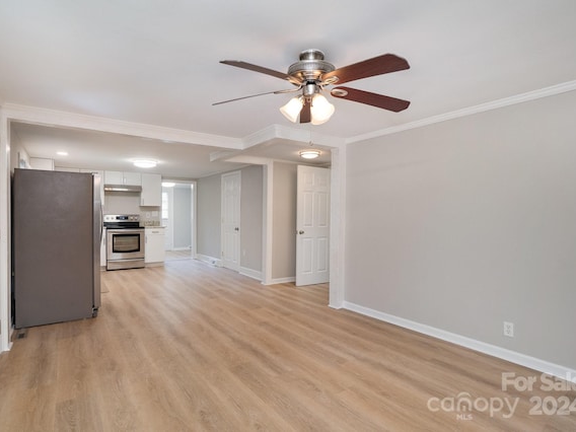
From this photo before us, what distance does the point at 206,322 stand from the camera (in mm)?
3729

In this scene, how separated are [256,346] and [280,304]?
1411mm

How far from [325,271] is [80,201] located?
4.00 m

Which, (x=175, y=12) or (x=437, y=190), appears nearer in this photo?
(x=175, y=12)

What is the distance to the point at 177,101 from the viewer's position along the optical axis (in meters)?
2.86

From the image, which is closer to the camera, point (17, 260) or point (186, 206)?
point (17, 260)

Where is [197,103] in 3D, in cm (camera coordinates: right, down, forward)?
(-82, -101, 291)

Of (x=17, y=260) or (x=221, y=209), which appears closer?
(x=17, y=260)

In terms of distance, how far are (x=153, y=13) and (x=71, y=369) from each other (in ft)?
8.81

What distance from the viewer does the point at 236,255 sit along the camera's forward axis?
684 cm

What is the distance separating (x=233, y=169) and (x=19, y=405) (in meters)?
5.32

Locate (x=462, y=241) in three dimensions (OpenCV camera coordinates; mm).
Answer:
(1708, 253, 3202)

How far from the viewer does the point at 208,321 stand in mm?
3762

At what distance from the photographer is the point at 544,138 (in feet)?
8.83

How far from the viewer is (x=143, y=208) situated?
791 centimetres

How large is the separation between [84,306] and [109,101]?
8.01 ft

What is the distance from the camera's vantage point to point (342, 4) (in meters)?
1.56

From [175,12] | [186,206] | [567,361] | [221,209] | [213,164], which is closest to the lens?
[175,12]

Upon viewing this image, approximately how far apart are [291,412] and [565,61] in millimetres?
2915

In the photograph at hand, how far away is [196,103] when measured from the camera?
291 centimetres

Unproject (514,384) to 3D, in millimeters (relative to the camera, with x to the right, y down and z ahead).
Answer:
(1709, 1274, 2479)

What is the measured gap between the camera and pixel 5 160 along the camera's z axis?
9.58ft

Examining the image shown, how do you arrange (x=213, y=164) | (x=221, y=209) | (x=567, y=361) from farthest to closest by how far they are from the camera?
(x=221, y=209), (x=213, y=164), (x=567, y=361)
